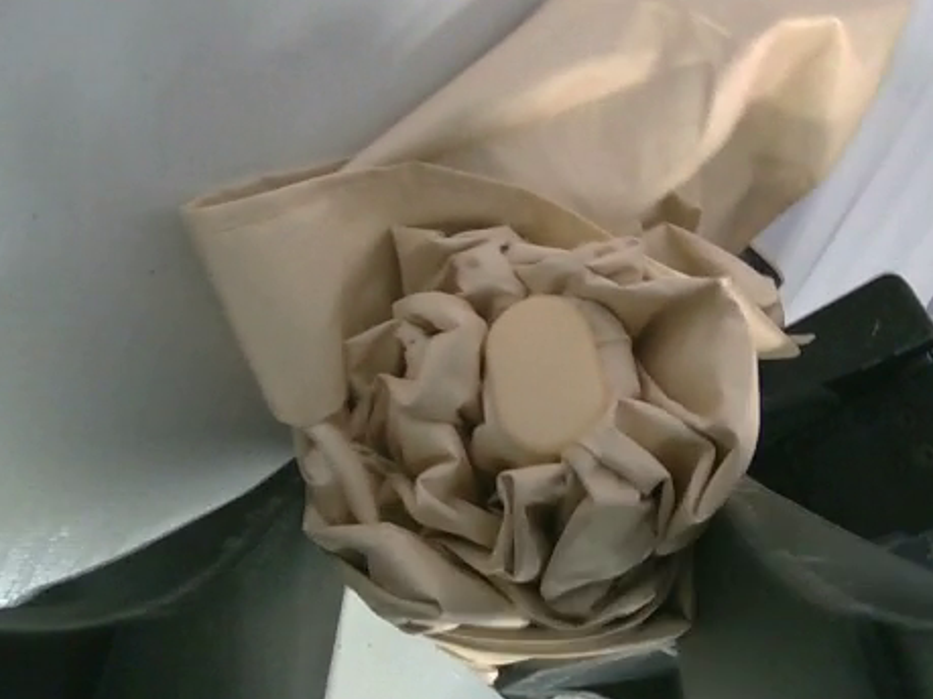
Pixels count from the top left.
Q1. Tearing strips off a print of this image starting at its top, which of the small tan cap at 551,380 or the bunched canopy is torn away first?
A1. the small tan cap

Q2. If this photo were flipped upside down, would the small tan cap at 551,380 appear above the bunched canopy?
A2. no

